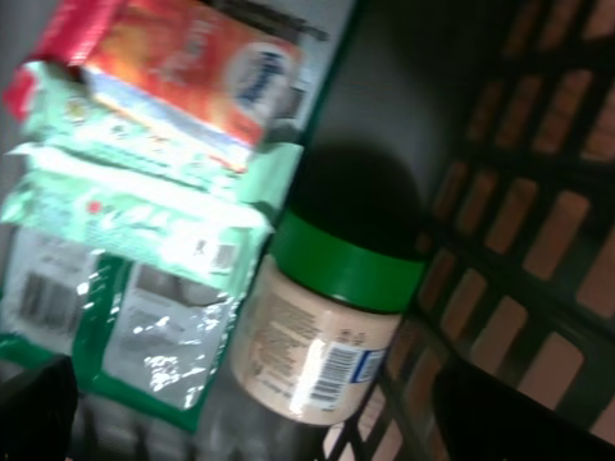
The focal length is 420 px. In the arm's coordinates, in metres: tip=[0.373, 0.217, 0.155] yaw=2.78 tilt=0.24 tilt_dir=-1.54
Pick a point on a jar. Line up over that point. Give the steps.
Jar: at (327, 302)
Where the gripper would land: (269, 262)
Offset right in the picture ≈ 0.024 m
Offset up in the picture ≈ -0.011 m
Picture right, in the arm's axes = (cos(yaw), sin(yaw)) = (cos(2.78), sin(2.78)) = (-0.935, 0.354)
Picture up, in the arm's axes = (-sin(yaw), cos(yaw)) = (-0.354, -0.935)
Move = offset right × picture right + offset up × picture up = 0.024 × (-0.935, 0.354) + (-0.011) × (-0.354, -0.935) = (-0.019, 0.019) m
Goal = tip + move = (0.373, 0.217) + (-0.019, 0.019) = (0.354, 0.236) m
Length of the move = √((-0.019)² + 0.019²) = 0.027 m
Lined up before moving (within 0.02 m)? 0.027 ≥ 0.02, so no
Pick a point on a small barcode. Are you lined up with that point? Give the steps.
Small barcode: at (53, 302)
Where the gripper would land: (269, 262)
Offset right in the picture ≈ -0.130 m
Offset up in the picture ≈ -0.045 m
Picture right, in the arm's axes = (cos(yaw), sin(yaw)) = (cos(2.78), sin(2.78)) = (-0.935, 0.354)
Picture up, in the arm's axes = (-sin(yaw), cos(yaw)) = (-0.354, -0.935)
Move = offset right × picture right + offset up × picture up = -0.130 × (-0.935, 0.354) + (-0.045) × (-0.354, -0.935) = (0.137, -0.004) m
Goal = tip + move = (0.373, 0.217) + (0.137, -0.004) = (0.510, 0.213) m
Length of the move = √(0.137² + (-0.004)²) = 0.137 m
Lined up (within 0.02 m)? 0.137 ≥ 0.02, so no
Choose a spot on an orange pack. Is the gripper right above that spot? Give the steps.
Orange pack: at (187, 69)
Where the gripper would land: (269, 262)
Offset right in the picture ≈ -0.033 m
Offset up in the picture ≈ 0.078 m
Picture right, in the arm's axes = (cos(yaw), sin(yaw)) = (cos(2.78), sin(2.78)) = (-0.935, 0.354)
Picture up, in the arm's axes = (-sin(yaw), cos(yaw)) = (-0.354, -0.935)
Move = offset right × picture right + offset up × picture up = -0.033 × (-0.935, 0.354) + 0.078 × (-0.354, -0.935) = (0.003, -0.085) m
Goal = tip + move = (0.373, 0.217) + (0.003, -0.085) = (0.376, 0.132) m
Length of the move = √(0.003² + (-0.085)²) = 0.085 m
Lined up (within 0.02 m)? 0.085 ≥ 0.02, so no
